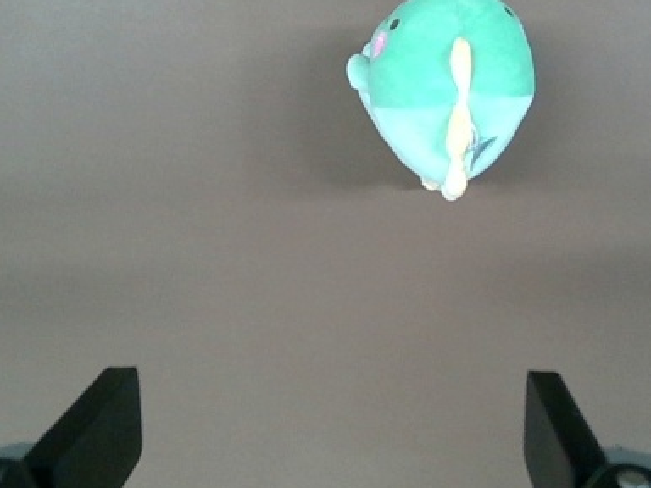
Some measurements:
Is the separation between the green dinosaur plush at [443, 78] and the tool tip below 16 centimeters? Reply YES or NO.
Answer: NO.
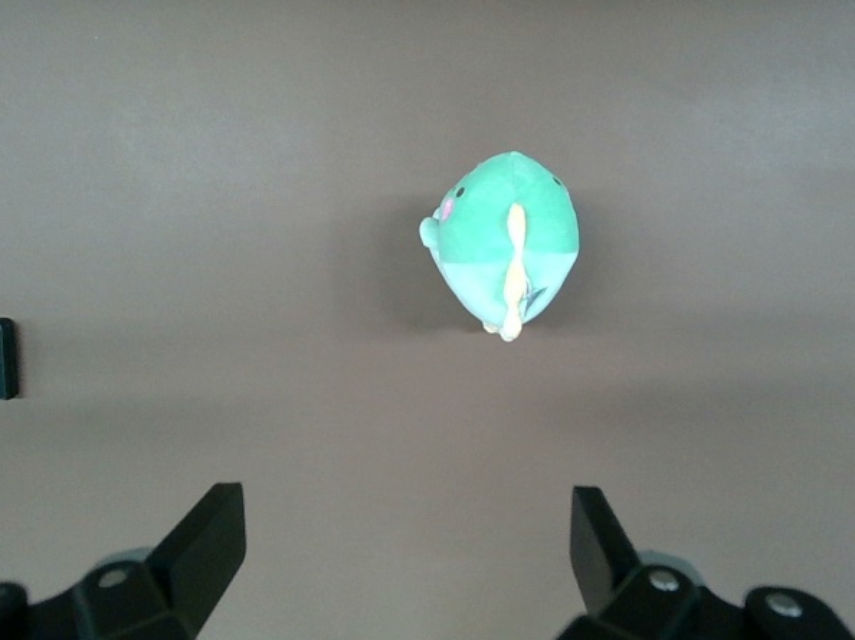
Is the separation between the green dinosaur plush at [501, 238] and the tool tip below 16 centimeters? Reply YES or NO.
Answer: NO.
